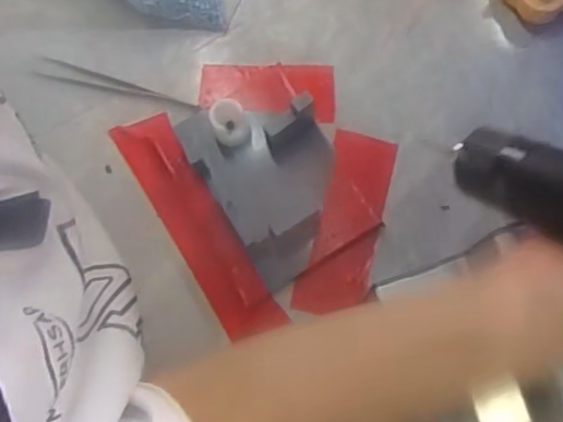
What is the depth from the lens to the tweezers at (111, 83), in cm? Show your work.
Edge pixels: (42, 59), (199, 109)
Real span across the view: about 12.4 cm
Apparent span = sqrt((199 - 42)^2 + (109 - 59)^2) = 165 px
Focal length: about 650 px
Distance = focal length * real span / apparent span = 650 * 12.4 / 165 = 48.8 cm
